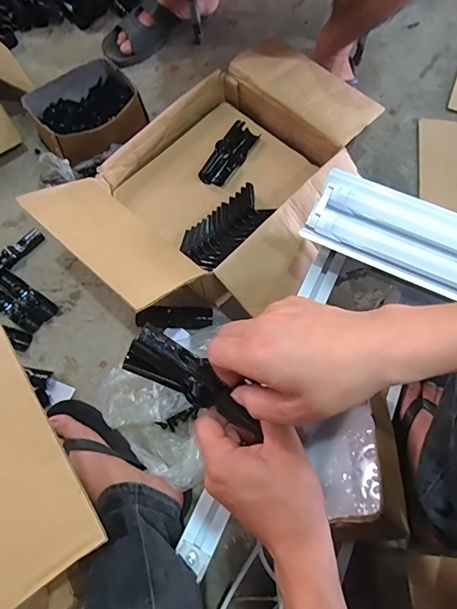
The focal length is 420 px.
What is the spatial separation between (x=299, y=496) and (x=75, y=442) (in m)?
0.417

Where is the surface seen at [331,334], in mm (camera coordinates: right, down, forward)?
(66, 19, 274)

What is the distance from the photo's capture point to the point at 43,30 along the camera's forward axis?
3.439 ft

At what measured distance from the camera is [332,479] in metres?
0.575

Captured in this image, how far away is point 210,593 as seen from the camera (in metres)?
0.594

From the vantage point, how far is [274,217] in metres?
0.662

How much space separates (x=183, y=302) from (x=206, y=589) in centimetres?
43.0

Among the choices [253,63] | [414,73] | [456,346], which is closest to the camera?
[456,346]

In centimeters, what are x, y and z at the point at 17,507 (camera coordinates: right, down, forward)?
(-18.9, 18.2, 38.1)

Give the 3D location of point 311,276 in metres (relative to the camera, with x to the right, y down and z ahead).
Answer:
(0.119, -0.041, 0.612)

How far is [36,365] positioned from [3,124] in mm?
498

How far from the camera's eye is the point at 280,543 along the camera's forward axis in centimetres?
28.9

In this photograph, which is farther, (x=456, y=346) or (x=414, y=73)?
(x=414, y=73)

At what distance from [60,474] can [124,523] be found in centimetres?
13.6

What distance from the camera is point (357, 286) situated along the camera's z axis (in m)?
0.758

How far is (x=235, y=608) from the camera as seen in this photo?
1.949 feet

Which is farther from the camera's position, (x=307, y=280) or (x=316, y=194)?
(x=316, y=194)

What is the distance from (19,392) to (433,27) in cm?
120.3

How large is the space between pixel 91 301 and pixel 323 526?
59.4 centimetres

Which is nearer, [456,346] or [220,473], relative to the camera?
[456,346]

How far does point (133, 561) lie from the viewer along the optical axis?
17.15 inches

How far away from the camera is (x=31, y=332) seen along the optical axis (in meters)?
0.743

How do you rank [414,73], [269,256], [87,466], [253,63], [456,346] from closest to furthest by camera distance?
[456,346] → [87,466] → [269,256] → [253,63] → [414,73]
